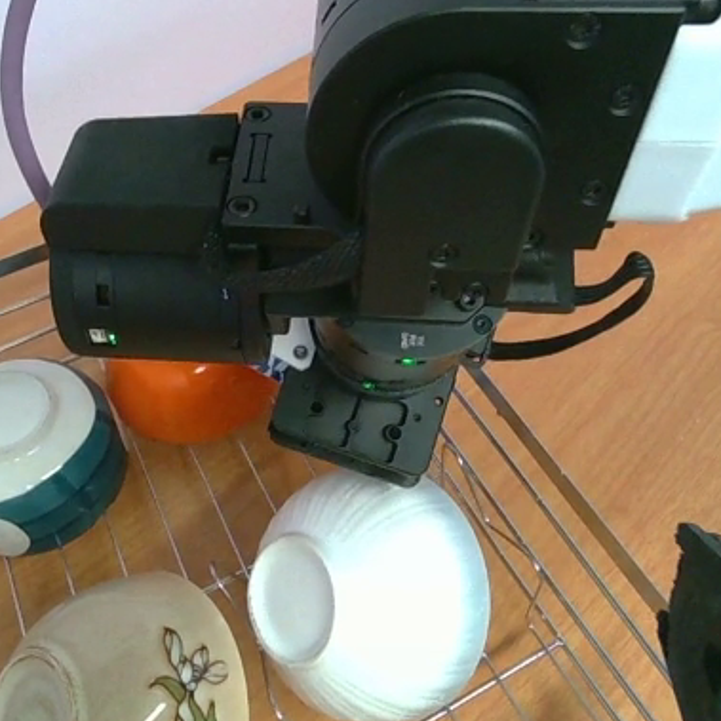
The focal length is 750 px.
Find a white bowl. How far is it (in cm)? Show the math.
Location: (370, 583)
Edge pixels: (250, 588), (488, 611)
Span in the image = √((488 - 250)² + (611 - 588)²) = 239 px
Actual span ≈ 10.4 cm
Depth = focal length × actual span / span in the image = 750 × 10.4 / 239 = 32.6 cm
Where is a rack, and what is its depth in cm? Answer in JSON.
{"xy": [550, 701], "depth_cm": 38.3}
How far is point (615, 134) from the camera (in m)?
0.143
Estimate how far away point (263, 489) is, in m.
0.465
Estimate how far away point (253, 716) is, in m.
0.385
